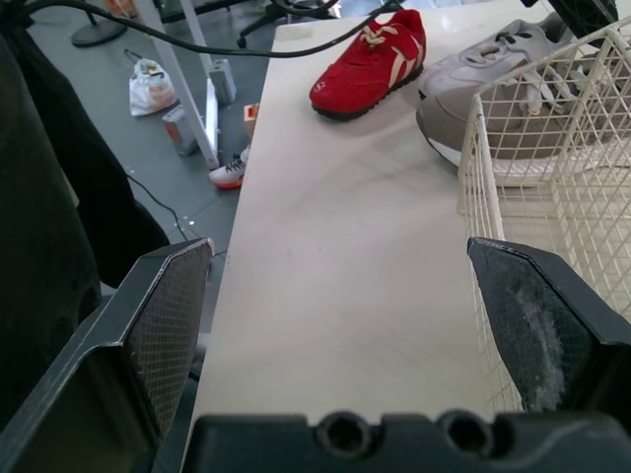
How long do you think the red shoe is?
15.2cm.
How far does the red shoe lie from the point of view of this shot?
About 41.0cm from the camera.
